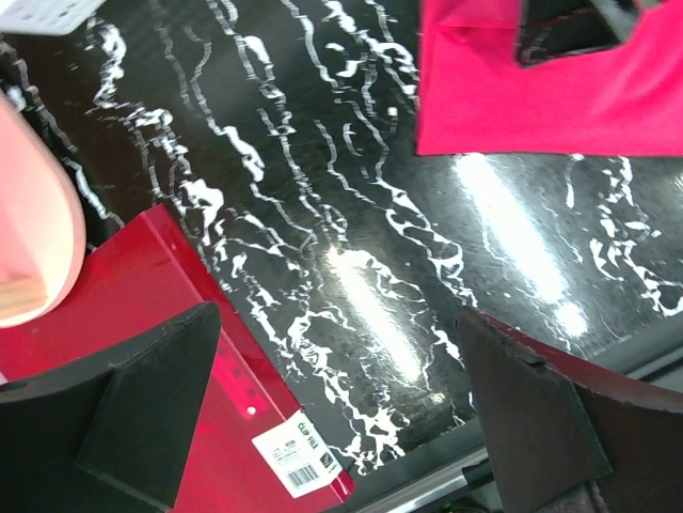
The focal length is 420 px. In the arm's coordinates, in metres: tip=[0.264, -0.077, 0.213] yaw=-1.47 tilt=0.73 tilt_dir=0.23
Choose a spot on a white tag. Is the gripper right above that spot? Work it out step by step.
White tag: at (292, 448)
Going straight down, the gripper lands at: (368, 250)
Gap right in the picture ≈ -0.064 m
Gap up in the picture ≈ -0.180 m
Picture right, in the arm's axes = (cos(yaw), sin(yaw)) = (cos(-1.47), sin(-1.47)) = (0.101, -0.995)
Picture up, in the arm's axes = (-sin(yaw), cos(yaw)) = (0.995, 0.101)
Move = gap right · picture right + gap up · picture up = -0.064 · (0.101, -0.995) + (-0.180) · (0.995, 0.101) = (-0.186, 0.045) m
New position = tip + move = (0.264, -0.077) + (-0.186, 0.045) = (0.078, -0.032) m
Distance to move = √((-0.186)² + 0.045²) = 0.191 m
Lined up (within 0.02 m)? 0.191 ≥ 0.02, so no
